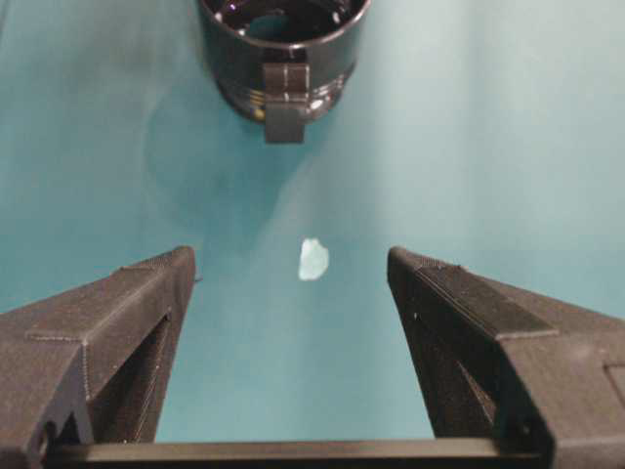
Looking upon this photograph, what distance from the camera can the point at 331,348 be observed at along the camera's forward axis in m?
0.253

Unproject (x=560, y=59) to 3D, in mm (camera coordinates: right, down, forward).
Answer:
(128, -85, 306)

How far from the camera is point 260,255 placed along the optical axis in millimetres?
264

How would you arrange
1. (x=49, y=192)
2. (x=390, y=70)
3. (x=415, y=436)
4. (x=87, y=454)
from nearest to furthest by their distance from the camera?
(x=87, y=454) → (x=415, y=436) → (x=49, y=192) → (x=390, y=70)

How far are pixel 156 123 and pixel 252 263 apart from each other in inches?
3.13

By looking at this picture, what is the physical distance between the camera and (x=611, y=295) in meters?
0.267

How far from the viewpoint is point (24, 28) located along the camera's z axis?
0.973 feet

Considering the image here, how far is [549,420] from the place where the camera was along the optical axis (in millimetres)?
81

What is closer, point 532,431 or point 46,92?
point 532,431

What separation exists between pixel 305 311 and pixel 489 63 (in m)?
0.153

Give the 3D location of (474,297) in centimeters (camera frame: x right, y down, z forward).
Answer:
(3.3, 1.3, 11.7)

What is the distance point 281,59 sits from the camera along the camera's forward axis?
221 mm

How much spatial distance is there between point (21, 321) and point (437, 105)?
233 millimetres

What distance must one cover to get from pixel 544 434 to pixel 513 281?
0.638 feet

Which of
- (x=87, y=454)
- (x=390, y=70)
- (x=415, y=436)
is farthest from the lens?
(x=390, y=70)

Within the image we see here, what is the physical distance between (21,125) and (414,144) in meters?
0.178

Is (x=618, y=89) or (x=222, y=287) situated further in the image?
(x=618, y=89)

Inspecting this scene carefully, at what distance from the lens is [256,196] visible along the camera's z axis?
0.273 meters

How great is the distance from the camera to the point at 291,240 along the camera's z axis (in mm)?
267

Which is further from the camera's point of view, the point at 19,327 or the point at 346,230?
the point at 346,230

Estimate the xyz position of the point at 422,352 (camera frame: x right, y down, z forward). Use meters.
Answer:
(0.027, 0.027, 0.140)

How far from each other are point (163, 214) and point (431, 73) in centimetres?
14.3

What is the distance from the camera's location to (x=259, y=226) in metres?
0.269
